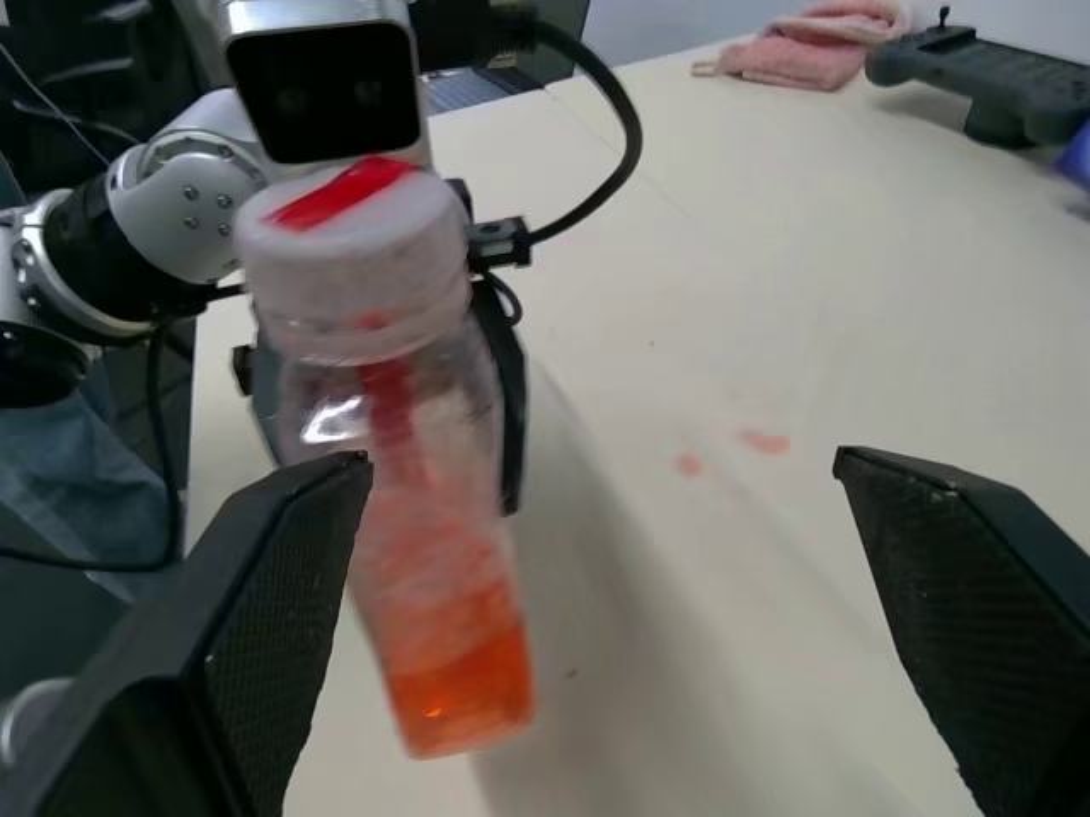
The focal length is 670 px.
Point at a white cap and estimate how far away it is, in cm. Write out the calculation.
Position in the image: (353, 288)
Opposite edges: (246, 270), (463, 259)
Span in the image = √((463 - 246)² + (270 - 259)²) = 217 px
Actual span ≈ 4.4 cm
Depth = focal length × actual span / span in the image = 670 × 4.4 / 217 = 13.6 cm
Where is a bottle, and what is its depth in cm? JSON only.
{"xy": [353, 254], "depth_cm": 12.7}
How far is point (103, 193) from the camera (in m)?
0.262
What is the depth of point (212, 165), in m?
0.243
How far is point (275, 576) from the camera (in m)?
0.069
